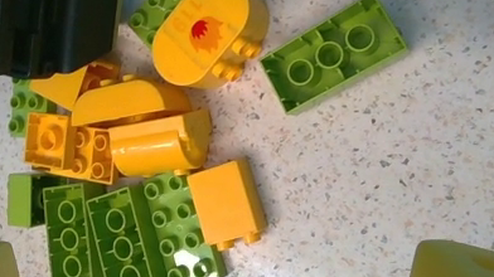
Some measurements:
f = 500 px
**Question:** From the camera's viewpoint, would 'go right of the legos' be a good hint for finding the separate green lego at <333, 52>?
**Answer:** Yes.

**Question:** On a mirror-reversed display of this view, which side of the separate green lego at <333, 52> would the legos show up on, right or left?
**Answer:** Right.

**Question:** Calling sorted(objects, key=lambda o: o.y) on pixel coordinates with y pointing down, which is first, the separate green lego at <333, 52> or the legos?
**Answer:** The separate green lego.

